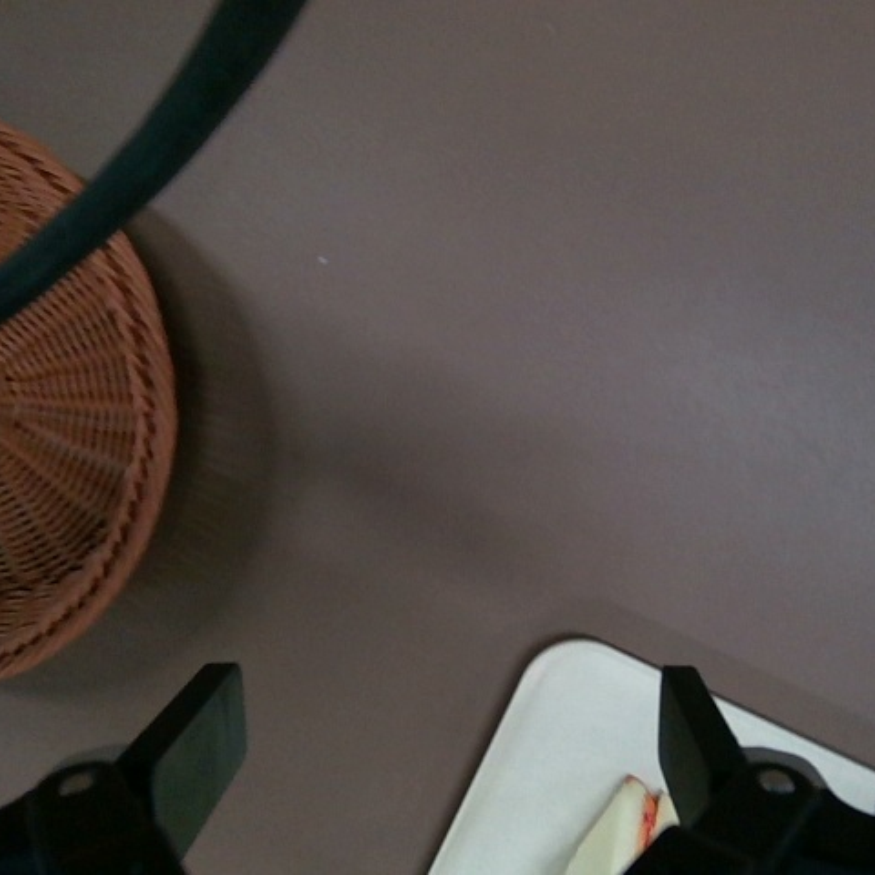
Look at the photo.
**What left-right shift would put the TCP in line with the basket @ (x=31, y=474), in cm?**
Left by 24.7 cm

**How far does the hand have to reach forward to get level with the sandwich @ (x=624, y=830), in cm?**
18.5 cm

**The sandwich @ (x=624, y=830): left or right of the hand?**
Right

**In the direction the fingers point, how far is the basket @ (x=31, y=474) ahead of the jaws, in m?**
0.223 m

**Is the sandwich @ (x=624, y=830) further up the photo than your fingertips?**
No

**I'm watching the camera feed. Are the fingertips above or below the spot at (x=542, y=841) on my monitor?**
Above

